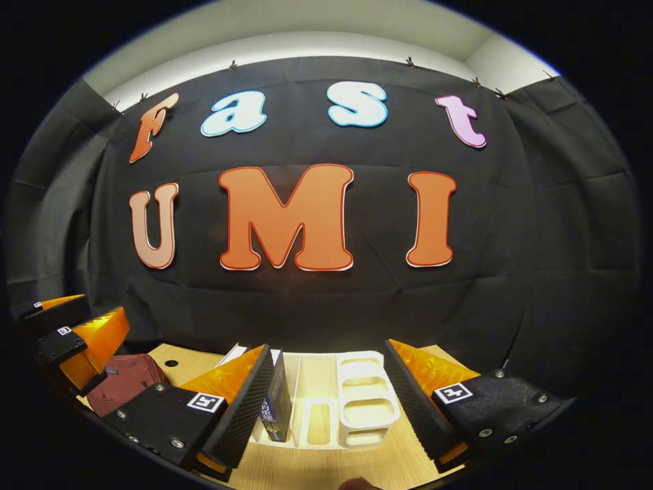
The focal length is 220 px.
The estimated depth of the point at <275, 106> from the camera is 549 millimetres.
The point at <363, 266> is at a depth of 563 millimetres.
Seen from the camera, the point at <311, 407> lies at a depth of 402 millimetres.
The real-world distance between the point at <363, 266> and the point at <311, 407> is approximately 443 millimetres.
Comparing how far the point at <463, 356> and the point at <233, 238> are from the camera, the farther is the point at <463, 356>.
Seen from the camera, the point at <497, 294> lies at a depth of 588 millimetres.
